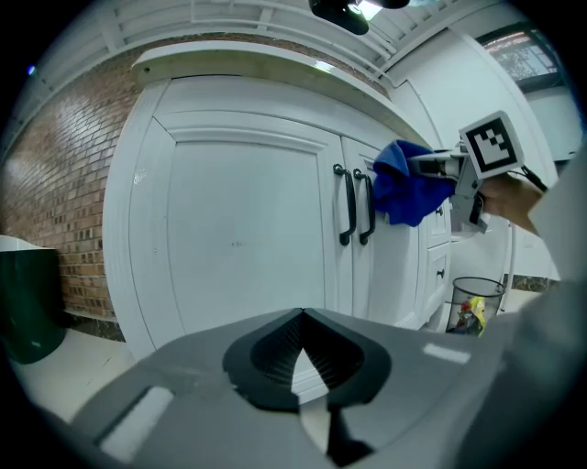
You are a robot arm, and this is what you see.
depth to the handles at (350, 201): 0.176 m
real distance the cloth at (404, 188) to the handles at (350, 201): 0.108 m
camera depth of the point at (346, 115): 0.199 m
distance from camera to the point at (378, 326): 0.069 m
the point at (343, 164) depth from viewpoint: 0.197 m
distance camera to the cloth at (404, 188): 0.185 m
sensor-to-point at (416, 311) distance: 0.303 m
